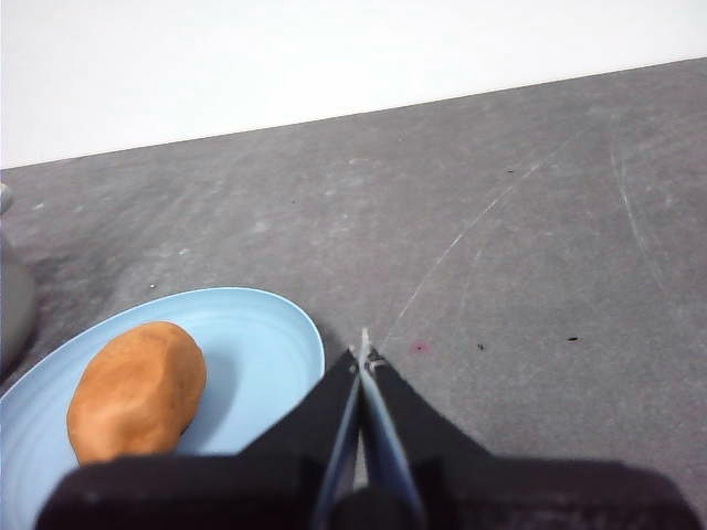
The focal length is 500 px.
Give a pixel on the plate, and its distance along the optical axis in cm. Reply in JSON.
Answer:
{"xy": [255, 353], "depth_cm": 32.7}

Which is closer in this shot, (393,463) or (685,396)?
(393,463)

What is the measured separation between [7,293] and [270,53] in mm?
518

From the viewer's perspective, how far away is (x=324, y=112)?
0.772 metres

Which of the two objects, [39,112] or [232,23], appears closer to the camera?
[232,23]

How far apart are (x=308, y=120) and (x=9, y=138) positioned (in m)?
0.506

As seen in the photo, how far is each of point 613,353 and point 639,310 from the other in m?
0.042

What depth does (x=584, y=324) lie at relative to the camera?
30.3cm

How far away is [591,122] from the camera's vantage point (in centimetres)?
56.3

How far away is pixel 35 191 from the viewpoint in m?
0.713

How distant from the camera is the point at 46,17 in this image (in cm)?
72.1

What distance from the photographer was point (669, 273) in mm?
327

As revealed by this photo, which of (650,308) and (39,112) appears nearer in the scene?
(650,308)

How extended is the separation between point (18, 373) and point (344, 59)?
1.879 ft

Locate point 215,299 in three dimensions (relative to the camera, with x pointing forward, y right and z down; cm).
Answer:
(36.1, -10.6, 2.6)

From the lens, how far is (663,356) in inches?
10.71

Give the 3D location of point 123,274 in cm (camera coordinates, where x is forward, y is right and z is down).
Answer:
(46.0, -22.0, 1.0)

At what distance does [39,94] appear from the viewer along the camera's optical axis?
0.787 m
